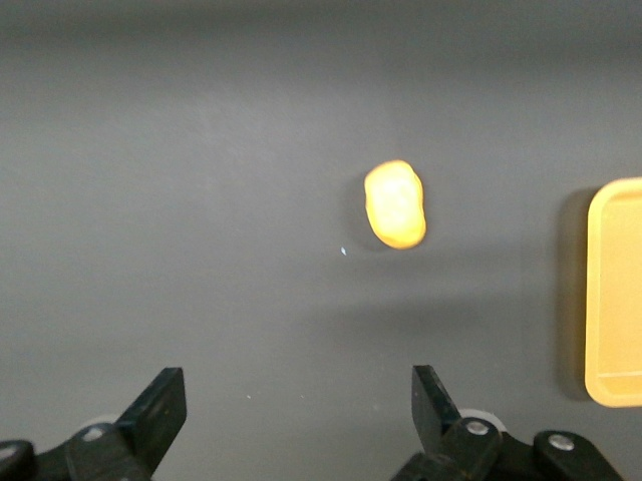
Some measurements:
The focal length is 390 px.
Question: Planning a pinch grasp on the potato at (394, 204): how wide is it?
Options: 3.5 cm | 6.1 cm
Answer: 6.1 cm

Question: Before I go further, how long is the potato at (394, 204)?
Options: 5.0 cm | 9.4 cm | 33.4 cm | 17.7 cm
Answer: 9.4 cm

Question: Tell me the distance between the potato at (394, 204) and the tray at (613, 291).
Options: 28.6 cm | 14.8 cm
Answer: 28.6 cm

